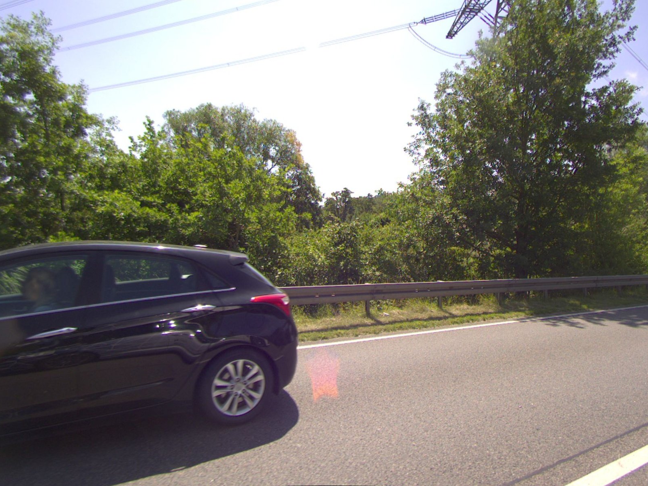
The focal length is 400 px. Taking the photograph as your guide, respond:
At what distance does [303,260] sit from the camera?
148 inches

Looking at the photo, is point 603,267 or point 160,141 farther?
point 603,267

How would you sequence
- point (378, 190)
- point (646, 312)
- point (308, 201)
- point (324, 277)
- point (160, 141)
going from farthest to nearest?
point (308, 201), point (378, 190), point (160, 141), point (646, 312), point (324, 277)

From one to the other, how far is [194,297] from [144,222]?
26.5 feet

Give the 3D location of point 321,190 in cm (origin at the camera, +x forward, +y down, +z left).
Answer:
(3238, -412, 21)

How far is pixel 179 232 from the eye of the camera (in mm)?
9351

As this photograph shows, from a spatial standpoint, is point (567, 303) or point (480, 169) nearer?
point (567, 303)

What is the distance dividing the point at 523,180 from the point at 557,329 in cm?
768

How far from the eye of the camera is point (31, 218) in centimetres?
1071

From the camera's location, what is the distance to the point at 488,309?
9.01 meters

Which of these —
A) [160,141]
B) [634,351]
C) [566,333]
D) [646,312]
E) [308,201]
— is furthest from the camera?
[308,201]

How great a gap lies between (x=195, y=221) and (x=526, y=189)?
11089 millimetres

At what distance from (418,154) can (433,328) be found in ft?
27.7

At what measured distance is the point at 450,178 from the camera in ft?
48.1

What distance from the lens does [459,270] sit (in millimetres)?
17073

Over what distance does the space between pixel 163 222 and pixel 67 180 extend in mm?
3058

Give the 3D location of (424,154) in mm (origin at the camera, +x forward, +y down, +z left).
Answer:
(14033, -2990, -3548)

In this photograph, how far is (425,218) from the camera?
38.8 ft

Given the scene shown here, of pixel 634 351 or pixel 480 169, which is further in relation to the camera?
pixel 480 169

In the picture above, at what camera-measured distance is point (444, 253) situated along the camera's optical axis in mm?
16549

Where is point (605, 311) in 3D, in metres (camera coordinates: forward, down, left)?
(9.30, 1.56, -6.66)

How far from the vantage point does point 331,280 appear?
388cm

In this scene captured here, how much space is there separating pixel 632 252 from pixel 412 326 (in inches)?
674
